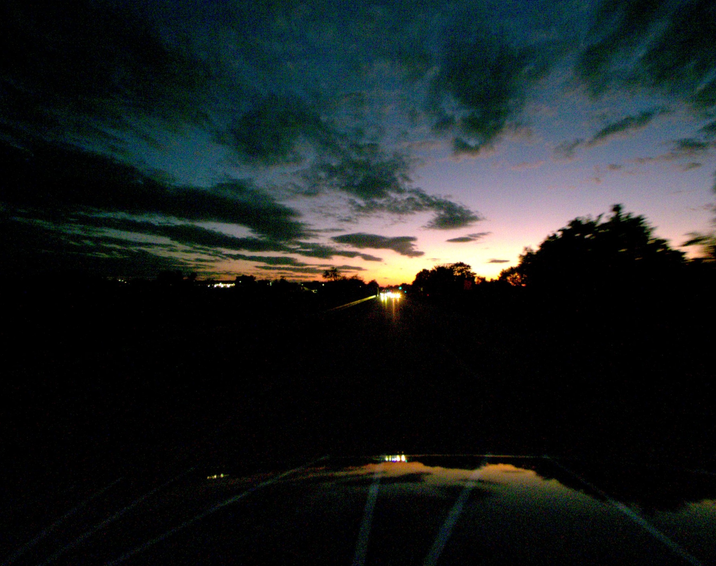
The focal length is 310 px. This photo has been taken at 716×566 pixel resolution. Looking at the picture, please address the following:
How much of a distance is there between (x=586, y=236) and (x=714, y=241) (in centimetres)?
1497

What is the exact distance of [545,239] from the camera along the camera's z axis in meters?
37.3

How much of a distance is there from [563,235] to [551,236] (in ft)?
11.2

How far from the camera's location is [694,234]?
18700mm

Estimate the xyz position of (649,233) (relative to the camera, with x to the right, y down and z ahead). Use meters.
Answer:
(24.35, -3.92, 23.35)

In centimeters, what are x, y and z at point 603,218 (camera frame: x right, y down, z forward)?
(2722, -680, 3132)

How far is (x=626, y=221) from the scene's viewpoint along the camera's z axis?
26032mm

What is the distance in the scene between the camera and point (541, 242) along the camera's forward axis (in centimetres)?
3938

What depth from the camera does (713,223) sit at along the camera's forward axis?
16693 millimetres

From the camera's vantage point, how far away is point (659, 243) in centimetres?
2447

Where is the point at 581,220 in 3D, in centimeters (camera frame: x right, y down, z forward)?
(2512, -658, 3191)

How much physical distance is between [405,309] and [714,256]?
2044cm

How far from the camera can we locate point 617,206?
25798 millimetres

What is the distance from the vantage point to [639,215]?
25.3 metres

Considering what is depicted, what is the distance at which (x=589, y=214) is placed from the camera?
32375 millimetres

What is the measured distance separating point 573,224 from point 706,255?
47.7 feet

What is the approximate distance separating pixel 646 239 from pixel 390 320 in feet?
77.4
